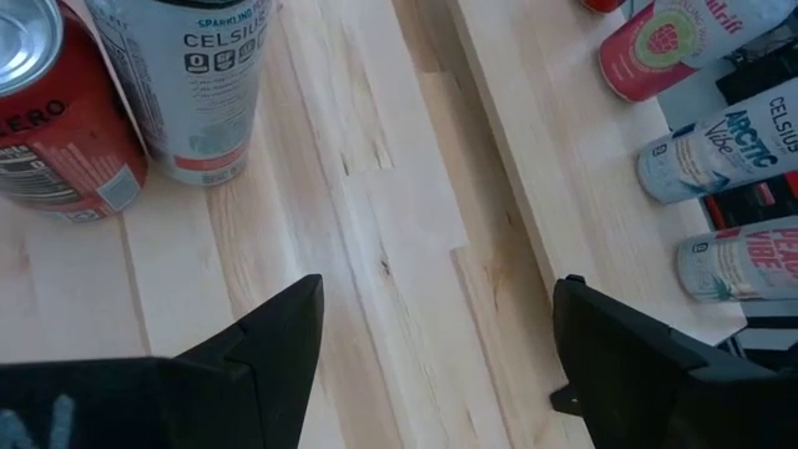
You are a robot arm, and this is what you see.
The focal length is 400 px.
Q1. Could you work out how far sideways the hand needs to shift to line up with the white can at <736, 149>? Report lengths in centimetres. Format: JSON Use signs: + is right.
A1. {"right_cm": 21.2}

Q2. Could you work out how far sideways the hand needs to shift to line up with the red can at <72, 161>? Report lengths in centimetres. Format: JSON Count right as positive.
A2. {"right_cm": -14.1}

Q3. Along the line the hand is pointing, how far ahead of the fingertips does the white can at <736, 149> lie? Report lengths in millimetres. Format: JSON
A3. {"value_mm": 176}

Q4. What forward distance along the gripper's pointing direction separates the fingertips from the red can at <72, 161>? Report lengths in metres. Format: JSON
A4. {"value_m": 0.058}

